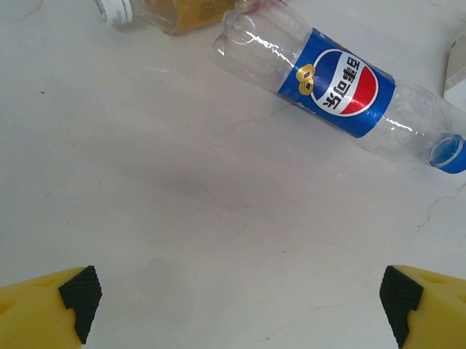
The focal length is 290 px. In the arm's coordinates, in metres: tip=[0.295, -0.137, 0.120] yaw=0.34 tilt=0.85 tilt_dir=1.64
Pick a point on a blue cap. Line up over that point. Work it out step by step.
Blue cap: pixel (454, 155)
Spot straight below the gripper: (193, 281)
Offset right in the picture: about 0.203 m
Offset up in the picture: about 0.093 m
Picture right, in the arm's axes = (cos(yaw), sin(yaw)) = (cos(0.34), sin(0.34)) = (0.943, 0.333)
Picture up, in the arm's axes = (-sin(yaw), cos(yaw)) = (-0.333, 0.943)
Move = offset right * picture right + offset up * picture up = 0.203 * (0.943, 0.333) + 0.093 * (-0.333, 0.943) = (0.160, 0.155) m
Goal = tip + move = (0.295, -0.137) + (0.160, 0.155) = (0.455, 0.018) m
Distance to move = sqrt(0.160^2 + 0.155^2) = 0.223 m
Lined up before the move (within 0.02 m)? 0.223 >= 0.02, so no
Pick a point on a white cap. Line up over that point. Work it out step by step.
White cap: pixel (116, 10)
Spot straight below the gripper: (193, 281)
Offset right in the picture: about -0.066 m
Offset up in the picture: about 0.175 m
Picture right, in the arm's axes = (cos(yaw), sin(yaw)) = (cos(0.34), sin(0.34)) = (0.943, 0.333)
Picture up, in the arm's axes = (-sin(yaw), cos(yaw)) = (-0.333, 0.943)
Move = offset right * picture right + offset up * picture up = -0.066 * (0.943, 0.333) + 0.175 * (-0.333, 0.943) = (-0.121, 0.143) m
Goal = tip + move = (0.295, -0.137) + (-0.121, 0.143) = (0.174, 0.006) m
Distance to move = sqrt((-0.121)^2 + 0.143^2) = 0.187 m
Lined up before the move (within 0.02 m)? 0.187 >= 0.02, so no
